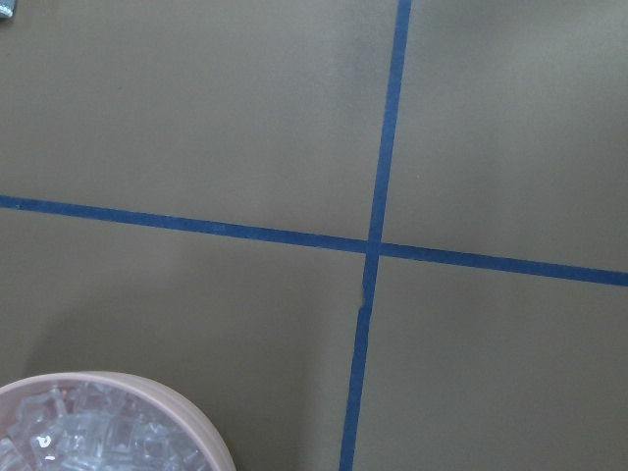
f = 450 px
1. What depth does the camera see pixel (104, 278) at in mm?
approx. 361 mm
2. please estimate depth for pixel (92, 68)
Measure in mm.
approx. 372 mm
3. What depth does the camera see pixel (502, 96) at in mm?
approx. 345 mm
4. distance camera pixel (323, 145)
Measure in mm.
approx. 353 mm
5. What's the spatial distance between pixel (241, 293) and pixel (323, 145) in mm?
approx. 131 mm
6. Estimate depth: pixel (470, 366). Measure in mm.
approx. 335 mm
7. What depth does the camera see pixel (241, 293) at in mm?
approx. 351 mm
